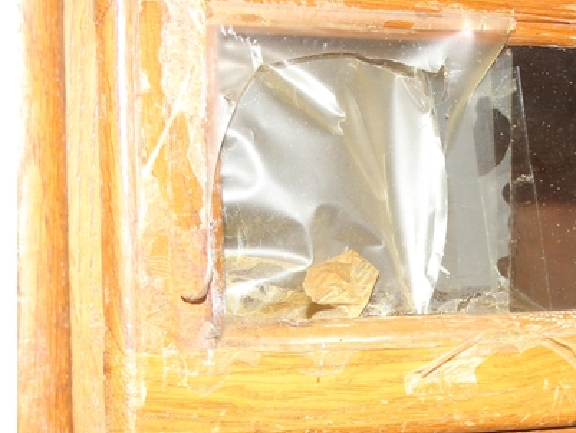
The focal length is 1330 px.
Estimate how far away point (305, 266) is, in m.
0.515
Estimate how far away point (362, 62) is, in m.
0.512
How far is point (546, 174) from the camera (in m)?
0.542
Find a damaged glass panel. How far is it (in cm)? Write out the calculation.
Pixel: (365, 171)
Endpoints: (224, 252), (512, 85)
Apparent span = √((512 - 224)² + (252 - 85)²) = 333 px
Actual span ≈ 12.9 cm
Distance = focal length × actual span / apparent span = 1330 × 12.9 / 333 = 51.5 cm
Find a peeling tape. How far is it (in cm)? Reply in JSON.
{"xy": [187, 79], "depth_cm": 47.2}
